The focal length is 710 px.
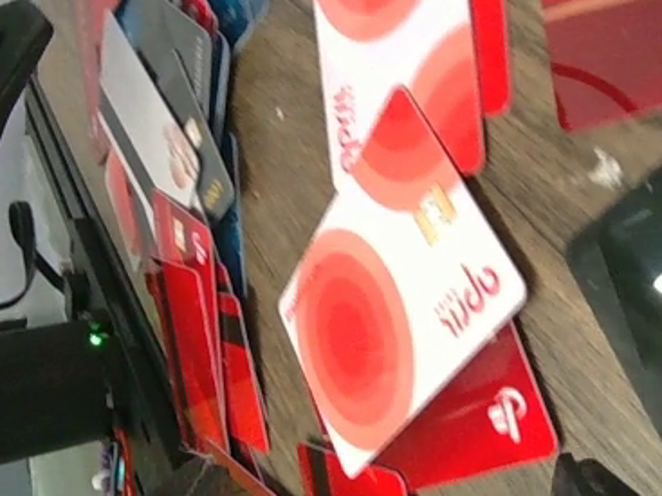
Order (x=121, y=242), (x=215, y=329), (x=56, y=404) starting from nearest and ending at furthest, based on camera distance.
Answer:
(x=215, y=329)
(x=56, y=404)
(x=121, y=242)

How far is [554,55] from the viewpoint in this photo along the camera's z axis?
0.366 ft

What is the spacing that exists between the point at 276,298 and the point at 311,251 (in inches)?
1.32

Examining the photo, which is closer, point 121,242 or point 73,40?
point 121,242

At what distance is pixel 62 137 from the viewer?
46.1cm

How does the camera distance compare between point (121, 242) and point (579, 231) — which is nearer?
point (579, 231)

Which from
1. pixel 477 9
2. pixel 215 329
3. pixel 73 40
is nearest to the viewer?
pixel 477 9

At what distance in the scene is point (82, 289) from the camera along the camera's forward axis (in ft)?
1.31

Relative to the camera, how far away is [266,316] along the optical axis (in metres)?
0.22

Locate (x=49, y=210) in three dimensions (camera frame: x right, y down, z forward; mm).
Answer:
(-200, -27, 517)

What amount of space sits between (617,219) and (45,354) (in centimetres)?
29.5

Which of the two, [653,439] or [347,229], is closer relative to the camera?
[653,439]

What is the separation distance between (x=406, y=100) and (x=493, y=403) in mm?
63

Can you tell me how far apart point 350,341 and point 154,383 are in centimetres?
18.3

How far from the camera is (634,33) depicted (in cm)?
9.9

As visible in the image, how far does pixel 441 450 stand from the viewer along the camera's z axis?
150 millimetres

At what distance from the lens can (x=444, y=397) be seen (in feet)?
0.48

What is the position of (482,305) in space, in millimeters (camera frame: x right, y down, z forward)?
(29, 11, 131)

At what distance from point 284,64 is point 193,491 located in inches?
5.29

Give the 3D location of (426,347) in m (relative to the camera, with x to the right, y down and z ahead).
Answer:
(0.020, 0.021, 0.148)

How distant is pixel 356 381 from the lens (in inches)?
6.81

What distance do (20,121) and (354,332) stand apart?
1.669 ft

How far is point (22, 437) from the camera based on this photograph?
326mm
